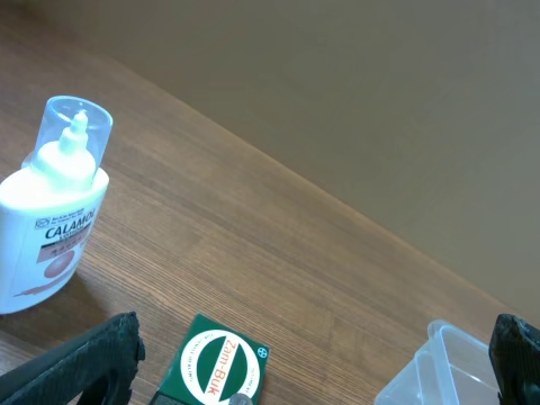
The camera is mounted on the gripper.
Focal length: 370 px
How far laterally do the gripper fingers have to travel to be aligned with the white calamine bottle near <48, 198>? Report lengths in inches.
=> 5.4 inches left
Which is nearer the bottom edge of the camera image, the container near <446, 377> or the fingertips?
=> the container near <446, 377>
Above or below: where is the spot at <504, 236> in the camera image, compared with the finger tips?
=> above
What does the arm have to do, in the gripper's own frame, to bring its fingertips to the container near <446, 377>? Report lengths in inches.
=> 3.4 inches right, 5.5 inches down and 3.8 inches forward
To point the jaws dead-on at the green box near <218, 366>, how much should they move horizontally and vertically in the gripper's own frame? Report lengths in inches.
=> 2.5 inches left and 5.1 inches down
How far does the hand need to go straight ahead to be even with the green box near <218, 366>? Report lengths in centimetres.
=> 9.6 centimetres
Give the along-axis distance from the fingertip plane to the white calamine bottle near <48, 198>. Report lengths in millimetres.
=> 97 millimetres
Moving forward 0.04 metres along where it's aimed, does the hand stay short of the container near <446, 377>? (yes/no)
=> yes
